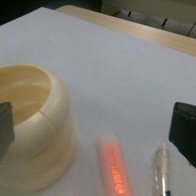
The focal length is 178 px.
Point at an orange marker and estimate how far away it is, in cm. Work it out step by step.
Location: (114, 166)
Edge pixels: (101, 169), (124, 164)
Size in the image = sqrt((124 - 101)^2 + (169 - 164)^2) = 24 px
True size: about 2.4 cm
Depth = focal length * true size / size in the image = 178 * 2.4 / 24 = 17.8 cm
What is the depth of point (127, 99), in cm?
25.8
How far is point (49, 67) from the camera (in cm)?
33.3
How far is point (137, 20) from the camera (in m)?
1.843
